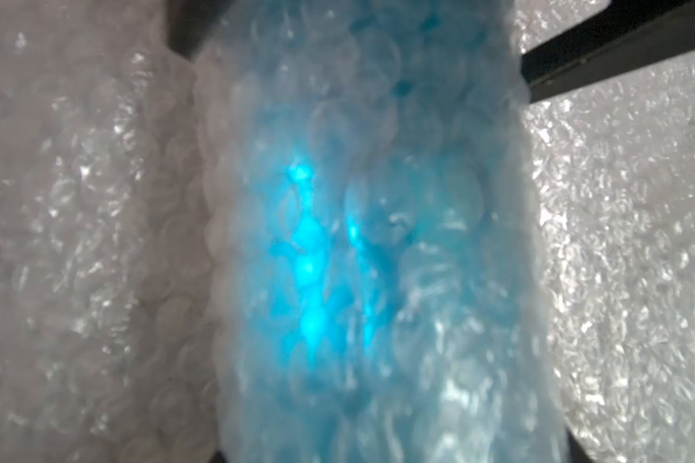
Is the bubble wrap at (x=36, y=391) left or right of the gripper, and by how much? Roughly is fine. left by 8 cm
